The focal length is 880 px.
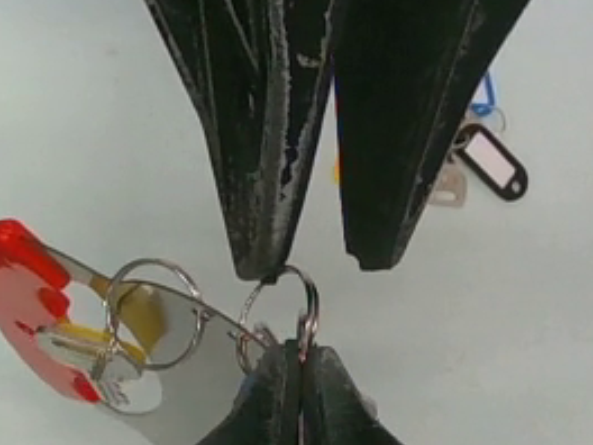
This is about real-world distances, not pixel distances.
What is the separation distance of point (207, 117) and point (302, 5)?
3.2 centimetres

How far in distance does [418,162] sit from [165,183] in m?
0.26

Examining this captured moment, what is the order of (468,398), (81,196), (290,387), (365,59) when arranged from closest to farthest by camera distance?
(290,387)
(365,59)
(81,196)
(468,398)

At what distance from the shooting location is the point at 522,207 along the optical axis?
1.507ft

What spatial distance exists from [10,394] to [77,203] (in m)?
0.09

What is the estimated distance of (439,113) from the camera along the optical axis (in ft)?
0.46

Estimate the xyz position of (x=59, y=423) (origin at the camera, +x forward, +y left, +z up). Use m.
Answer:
(0.347, 0.094, -0.080)

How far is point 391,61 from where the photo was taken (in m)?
0.14

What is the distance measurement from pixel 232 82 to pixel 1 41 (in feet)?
0.94

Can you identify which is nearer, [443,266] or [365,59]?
[365,59]

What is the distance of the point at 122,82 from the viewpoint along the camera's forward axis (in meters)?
0.40

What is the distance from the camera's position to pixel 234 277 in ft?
1.28

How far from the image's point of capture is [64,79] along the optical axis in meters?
0.39

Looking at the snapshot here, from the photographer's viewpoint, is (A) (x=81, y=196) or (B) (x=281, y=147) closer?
(B) (x=281, y=147)

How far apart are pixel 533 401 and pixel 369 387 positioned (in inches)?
3.46

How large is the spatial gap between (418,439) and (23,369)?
0.18 m

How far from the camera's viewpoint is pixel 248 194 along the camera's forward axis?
140mm

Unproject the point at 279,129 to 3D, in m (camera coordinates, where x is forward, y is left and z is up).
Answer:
(0.131, 0.002, 0.014)

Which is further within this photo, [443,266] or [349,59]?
[443,266]

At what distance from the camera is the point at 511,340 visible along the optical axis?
43.1 centimetres

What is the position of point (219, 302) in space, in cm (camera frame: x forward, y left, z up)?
(38.6, 3.4, -3.5)

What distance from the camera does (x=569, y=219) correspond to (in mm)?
469

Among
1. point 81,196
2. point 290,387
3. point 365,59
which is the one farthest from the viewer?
point 81,196
